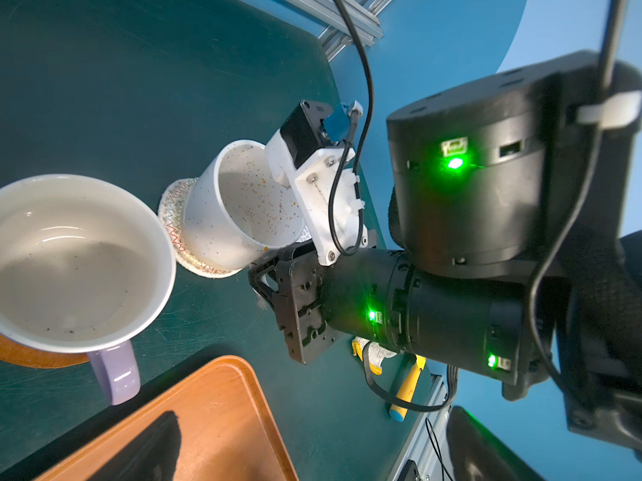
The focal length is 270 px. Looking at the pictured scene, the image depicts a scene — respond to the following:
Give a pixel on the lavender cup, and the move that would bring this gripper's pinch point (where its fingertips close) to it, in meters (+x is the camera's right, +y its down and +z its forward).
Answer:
[62, 267], offset (-0.186, -0.040, 0.101)

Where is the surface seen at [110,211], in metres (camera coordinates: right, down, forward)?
(-0.137, -0.017, 0.172)

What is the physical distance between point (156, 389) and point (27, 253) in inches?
5.23

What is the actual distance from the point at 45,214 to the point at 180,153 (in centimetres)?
14.3

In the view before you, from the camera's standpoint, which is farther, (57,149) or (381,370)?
(381,370)

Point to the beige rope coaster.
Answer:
(176, 217)

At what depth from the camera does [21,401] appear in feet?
0.54

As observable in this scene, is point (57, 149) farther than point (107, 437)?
Yes

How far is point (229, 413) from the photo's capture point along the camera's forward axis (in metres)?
0.25

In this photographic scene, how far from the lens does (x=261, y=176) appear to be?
266mm

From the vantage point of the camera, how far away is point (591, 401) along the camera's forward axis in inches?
3.69

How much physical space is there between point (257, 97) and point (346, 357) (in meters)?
0.38

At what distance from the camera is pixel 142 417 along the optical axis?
0.671 feet

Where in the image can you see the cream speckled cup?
[240,209]

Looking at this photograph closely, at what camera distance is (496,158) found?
3.57 inches

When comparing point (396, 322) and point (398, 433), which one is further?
point (398, 433)

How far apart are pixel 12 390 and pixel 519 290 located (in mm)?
298

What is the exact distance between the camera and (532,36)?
0.41 meters

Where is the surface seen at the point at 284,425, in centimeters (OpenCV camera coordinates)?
(-4.3, 20.2, 29.8)

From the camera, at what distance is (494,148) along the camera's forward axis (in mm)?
90
